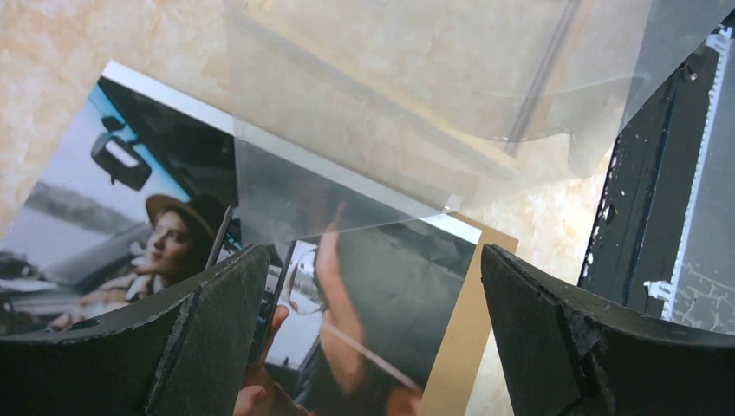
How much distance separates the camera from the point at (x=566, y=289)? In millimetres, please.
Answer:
99 mm.
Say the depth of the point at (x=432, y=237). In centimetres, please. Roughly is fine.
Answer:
39 cm.
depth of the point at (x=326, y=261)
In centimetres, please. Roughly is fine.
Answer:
37 cm.
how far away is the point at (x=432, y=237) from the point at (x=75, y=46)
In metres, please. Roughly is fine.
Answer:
0.39 m.
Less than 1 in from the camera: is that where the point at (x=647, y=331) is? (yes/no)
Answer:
No.
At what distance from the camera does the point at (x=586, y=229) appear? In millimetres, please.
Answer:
440 mm.
